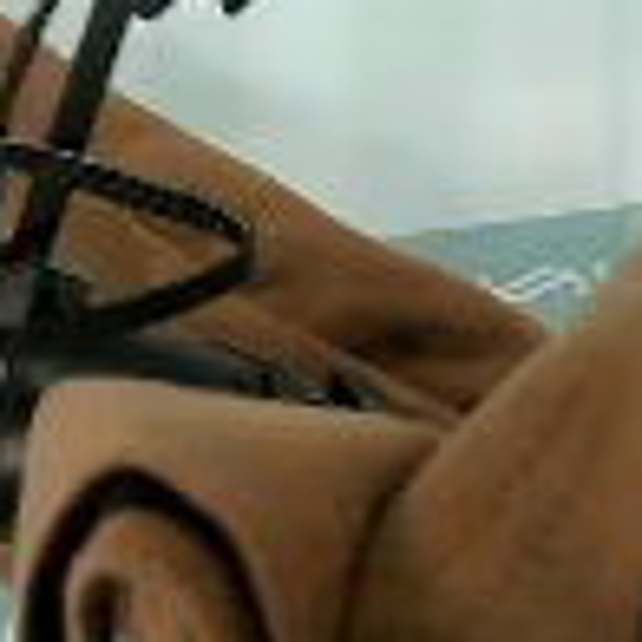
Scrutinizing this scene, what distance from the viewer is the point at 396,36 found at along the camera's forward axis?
463 mm

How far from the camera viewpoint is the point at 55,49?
52.1 cm

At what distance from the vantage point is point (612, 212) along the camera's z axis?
42.1 cm

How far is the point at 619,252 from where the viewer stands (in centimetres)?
41.9

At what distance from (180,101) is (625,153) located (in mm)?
156

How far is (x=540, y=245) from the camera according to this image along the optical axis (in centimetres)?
43.1

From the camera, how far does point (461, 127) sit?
1.472 feet

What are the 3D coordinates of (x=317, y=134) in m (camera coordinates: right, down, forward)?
(-0.001, -0.058, 0.474)

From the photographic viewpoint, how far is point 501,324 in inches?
16.43

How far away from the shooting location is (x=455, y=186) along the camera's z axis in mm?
447

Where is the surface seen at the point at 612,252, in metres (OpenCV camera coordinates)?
(0.080, -0.019, 0.420)

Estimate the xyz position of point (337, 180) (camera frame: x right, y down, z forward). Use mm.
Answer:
(5, -43, 468)

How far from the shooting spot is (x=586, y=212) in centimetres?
42.5
